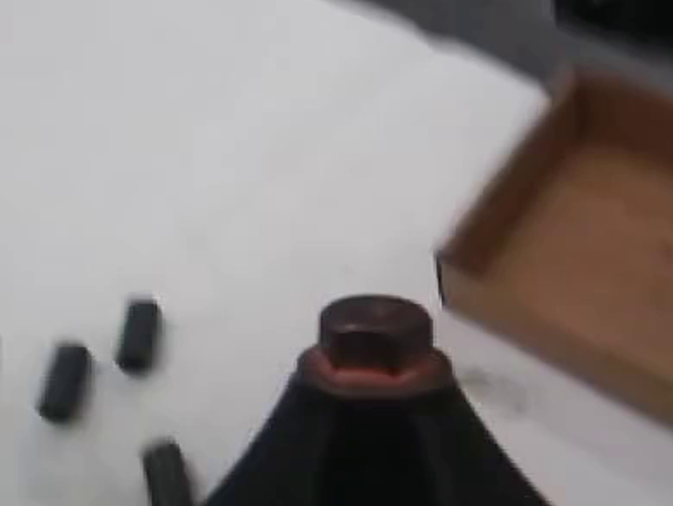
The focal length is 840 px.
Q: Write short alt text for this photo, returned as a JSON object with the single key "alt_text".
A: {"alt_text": "Blurry wrist-camera view of a reddish hex-headed piece held in a dark gripper above a white surface, with small black cylinders and an open brown box."}
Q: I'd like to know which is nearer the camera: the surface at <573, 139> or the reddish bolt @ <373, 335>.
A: reddish bolt @ <373, 335>
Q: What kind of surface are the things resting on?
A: A plain white surface
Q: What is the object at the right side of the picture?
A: An open brown box
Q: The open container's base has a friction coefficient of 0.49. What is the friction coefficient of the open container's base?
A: Its friction coefficient is 0.49.
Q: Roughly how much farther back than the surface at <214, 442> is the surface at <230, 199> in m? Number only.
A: 0.098
